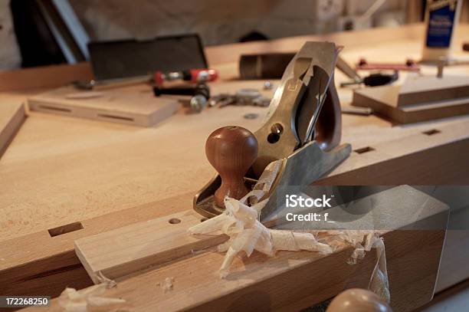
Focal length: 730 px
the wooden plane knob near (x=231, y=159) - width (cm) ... 4.1
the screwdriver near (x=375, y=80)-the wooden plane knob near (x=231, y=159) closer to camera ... wooden plane knob
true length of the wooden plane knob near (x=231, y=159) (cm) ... 7.1
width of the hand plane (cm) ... 7.7
